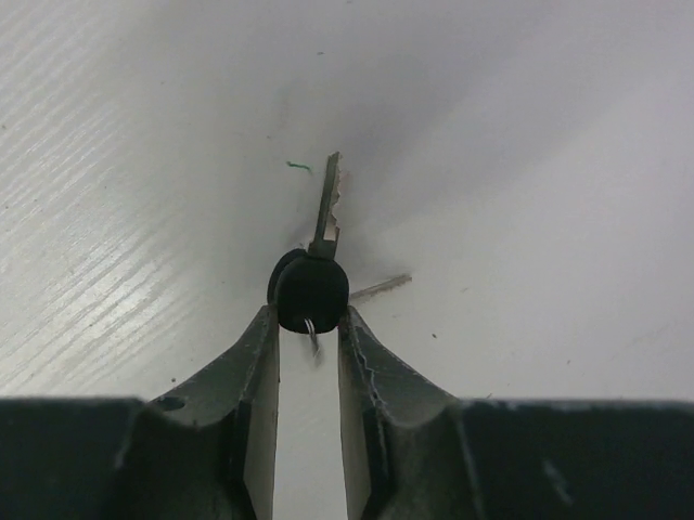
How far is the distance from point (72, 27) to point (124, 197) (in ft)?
0.169

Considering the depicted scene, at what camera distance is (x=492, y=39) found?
167 millimetres

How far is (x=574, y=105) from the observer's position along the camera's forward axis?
185 millimetres

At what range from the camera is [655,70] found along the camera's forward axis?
0.621 feet

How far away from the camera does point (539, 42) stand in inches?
6.77

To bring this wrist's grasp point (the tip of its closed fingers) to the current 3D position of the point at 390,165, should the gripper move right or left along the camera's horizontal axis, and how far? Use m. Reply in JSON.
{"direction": "right", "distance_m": 0.028}

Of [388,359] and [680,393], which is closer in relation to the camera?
[388,359]

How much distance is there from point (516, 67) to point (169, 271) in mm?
144

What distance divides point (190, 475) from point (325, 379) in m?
0.158

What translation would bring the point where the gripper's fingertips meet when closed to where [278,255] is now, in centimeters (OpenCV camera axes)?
(-1.3, -1.9, 2.2)

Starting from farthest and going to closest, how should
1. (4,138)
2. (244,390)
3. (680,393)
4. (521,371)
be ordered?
(680,393) → (521,371) → (4,138) → (244,390)

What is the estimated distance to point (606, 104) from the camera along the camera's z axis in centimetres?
18.8

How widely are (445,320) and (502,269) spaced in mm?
32

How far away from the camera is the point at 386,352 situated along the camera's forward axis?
102 millimetres

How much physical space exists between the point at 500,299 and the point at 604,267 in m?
0.052

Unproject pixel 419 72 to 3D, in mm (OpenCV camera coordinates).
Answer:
(25, -65, 163)

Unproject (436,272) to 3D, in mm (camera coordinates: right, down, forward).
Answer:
(36, 5, 193)

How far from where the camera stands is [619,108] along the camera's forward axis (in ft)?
0.625

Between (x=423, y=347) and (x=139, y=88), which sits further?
(x=423, y=347)

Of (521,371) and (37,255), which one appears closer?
(37,255)

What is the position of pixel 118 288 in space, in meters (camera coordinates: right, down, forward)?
(-0.080, 0.010, 0.159)

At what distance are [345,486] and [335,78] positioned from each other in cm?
12.7

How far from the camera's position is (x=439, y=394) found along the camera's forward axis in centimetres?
8.4

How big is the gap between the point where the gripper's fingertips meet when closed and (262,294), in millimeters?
33

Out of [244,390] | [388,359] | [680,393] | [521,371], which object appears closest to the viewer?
[244,390]

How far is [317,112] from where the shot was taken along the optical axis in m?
0.158

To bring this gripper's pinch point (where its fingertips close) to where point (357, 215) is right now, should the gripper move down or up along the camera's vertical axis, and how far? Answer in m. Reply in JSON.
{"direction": "up", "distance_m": 0.034}
